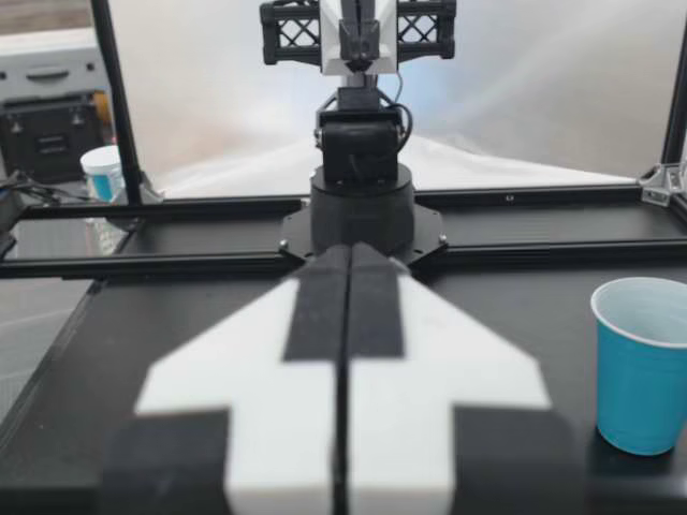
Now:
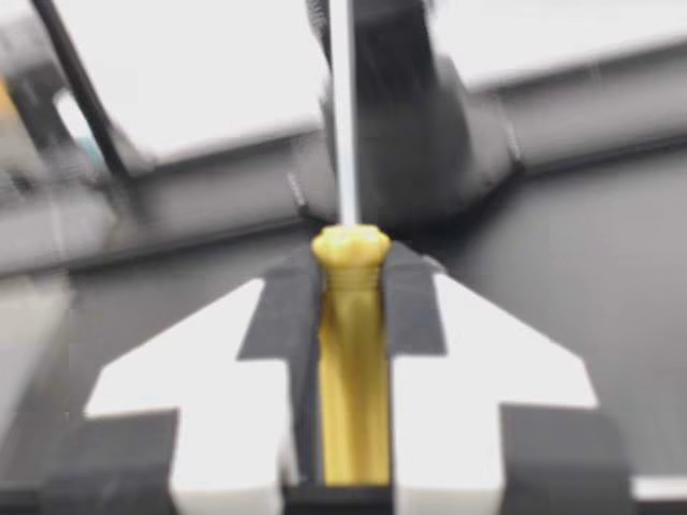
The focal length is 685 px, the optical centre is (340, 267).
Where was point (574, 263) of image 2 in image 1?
[468, 308]
